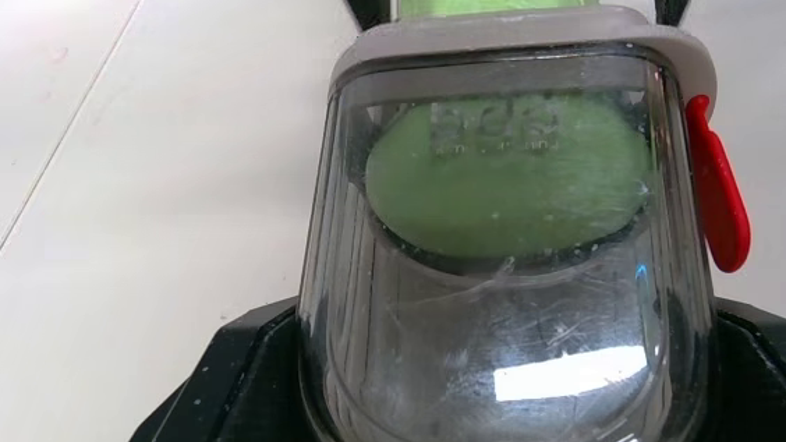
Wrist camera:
Prompt: A person stands across from the camera looking straight at it. To that person, is the red latch on the left or right side of the green soap?
Response: left

Prompt: Using column numbers that increase to the right, is the column of the green soap the bigger number compared with the red latch?
Response: no

